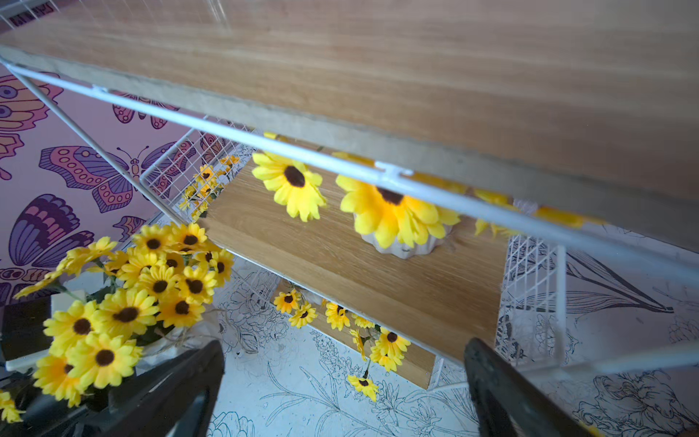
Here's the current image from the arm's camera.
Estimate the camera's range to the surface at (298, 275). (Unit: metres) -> It's 0.215 metres away.
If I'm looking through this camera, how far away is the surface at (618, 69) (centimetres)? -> The camera is 5.5 centimetres from the surface at (618, 69).
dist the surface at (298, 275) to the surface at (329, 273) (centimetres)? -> Straight line: 2.8 centimetres.
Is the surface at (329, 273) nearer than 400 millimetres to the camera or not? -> yes
